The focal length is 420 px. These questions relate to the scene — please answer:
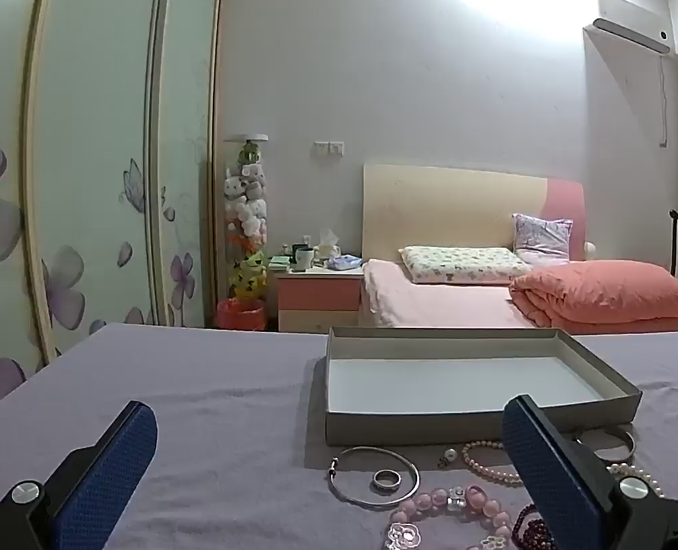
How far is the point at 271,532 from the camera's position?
0.743 feet

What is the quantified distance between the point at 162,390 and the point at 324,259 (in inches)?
73.18

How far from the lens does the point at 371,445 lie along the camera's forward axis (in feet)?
1.073

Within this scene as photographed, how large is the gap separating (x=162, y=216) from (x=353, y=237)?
1155 millimetres

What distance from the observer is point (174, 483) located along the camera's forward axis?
26.3cm

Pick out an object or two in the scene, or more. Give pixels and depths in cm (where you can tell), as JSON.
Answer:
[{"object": "pink bead bracelet", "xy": [445, 532]}, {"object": "shallow grey box", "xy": [472, 419], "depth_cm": 31.9}, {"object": "silver bangle", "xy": [373, 475]}]

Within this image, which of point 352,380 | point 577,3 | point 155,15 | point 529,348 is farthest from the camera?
point 577,3

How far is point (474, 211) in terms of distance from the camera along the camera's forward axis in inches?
91.01

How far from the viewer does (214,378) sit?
435 millimetres

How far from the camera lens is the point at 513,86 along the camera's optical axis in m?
2.224

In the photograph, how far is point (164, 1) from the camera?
4.228 ft

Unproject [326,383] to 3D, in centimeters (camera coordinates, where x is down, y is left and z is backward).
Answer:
(10.5, 1.2, -39.7)

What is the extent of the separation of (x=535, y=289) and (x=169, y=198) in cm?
155.6

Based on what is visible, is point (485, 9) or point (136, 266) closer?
point (136, 266)

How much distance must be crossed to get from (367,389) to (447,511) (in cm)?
19.0

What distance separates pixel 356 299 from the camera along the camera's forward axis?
2.109m

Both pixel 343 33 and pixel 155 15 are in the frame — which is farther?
pixel 343 33

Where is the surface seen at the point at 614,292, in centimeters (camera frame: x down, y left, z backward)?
(5.6, -97.4, -123.9)
